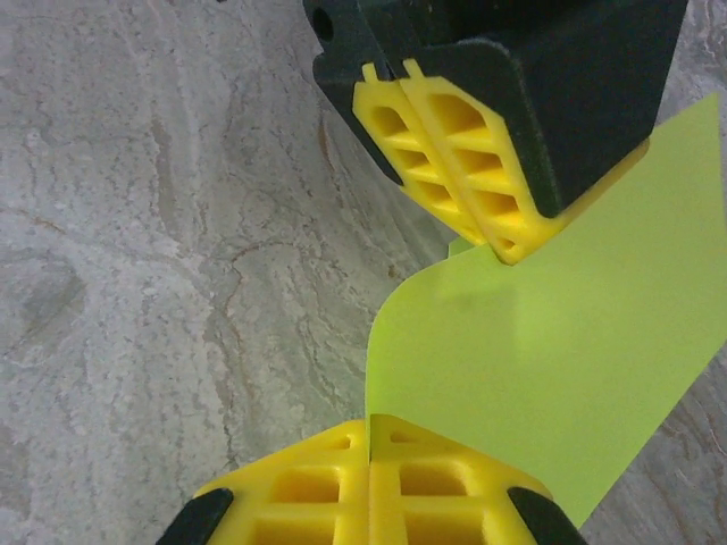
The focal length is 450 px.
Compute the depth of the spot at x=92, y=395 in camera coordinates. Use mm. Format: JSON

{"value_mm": 116}

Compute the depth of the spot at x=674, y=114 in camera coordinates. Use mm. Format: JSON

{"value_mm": 230}

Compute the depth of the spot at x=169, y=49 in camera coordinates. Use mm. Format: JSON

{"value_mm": 166}

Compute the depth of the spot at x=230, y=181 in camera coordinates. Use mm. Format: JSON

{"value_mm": 151}

